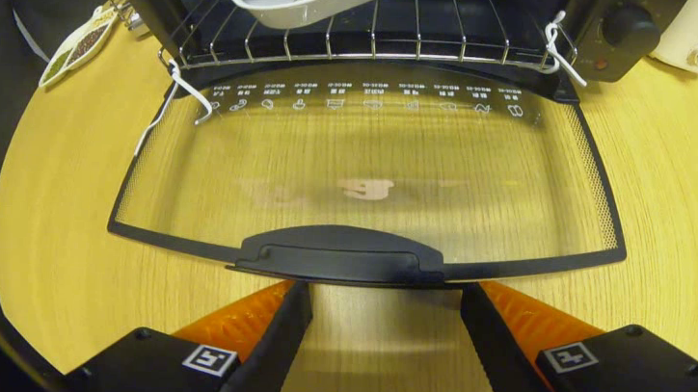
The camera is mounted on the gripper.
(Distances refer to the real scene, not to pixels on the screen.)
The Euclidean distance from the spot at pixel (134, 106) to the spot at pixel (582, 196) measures 35.3 cm.
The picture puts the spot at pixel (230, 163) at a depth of 18.3 cm.
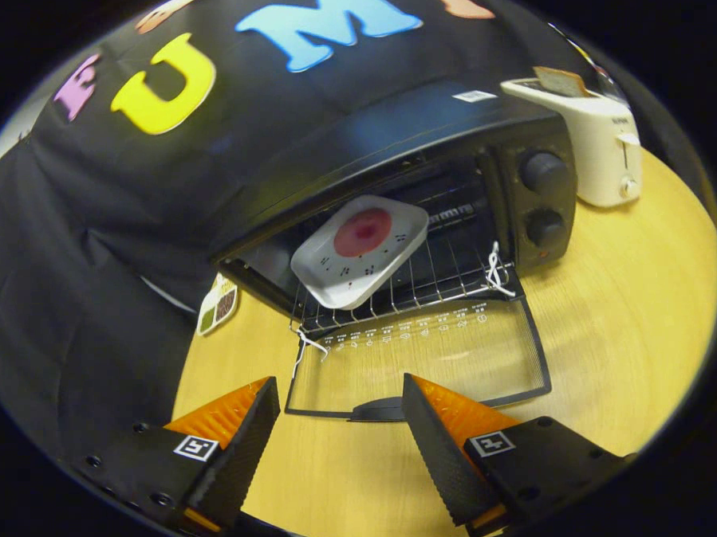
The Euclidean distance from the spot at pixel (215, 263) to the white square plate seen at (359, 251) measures 15.8 cm.
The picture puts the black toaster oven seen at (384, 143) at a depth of 16.5 cm.
